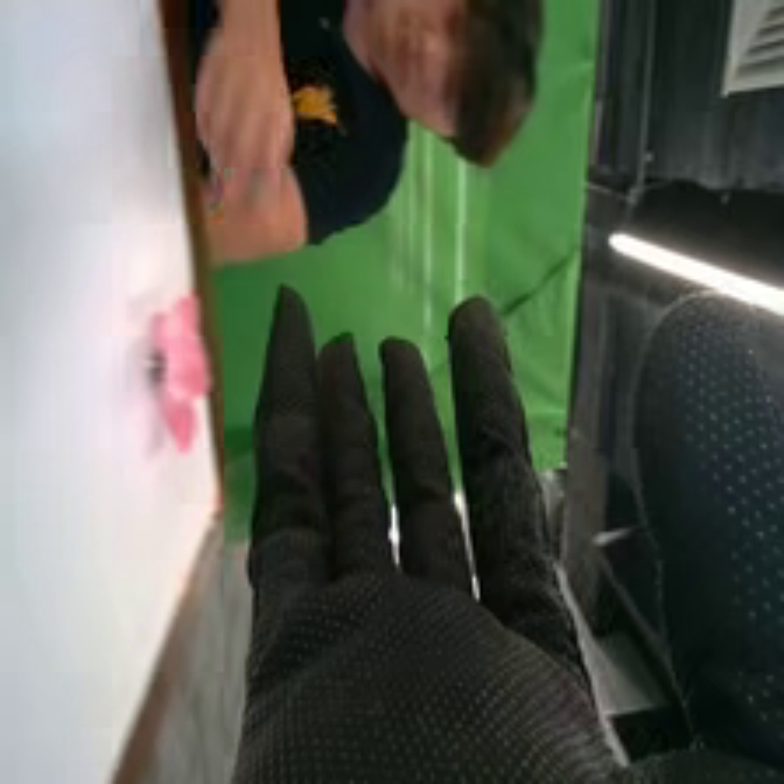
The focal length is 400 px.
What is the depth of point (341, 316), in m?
1.435
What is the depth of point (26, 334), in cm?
20.5
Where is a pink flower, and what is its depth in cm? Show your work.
Position in the image: (180, 365)
Opposite edges: (155, 377), (207, 372)
Apparent span = sqrt((207 - 155)^2 + (377 - 372)^2) = 52 px
True span: about 4.2 cm
Distance from the camera = focal length * true span / apparent span = 400 * 4.2 / 52 = 32.3 cm
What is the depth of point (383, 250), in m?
1.420
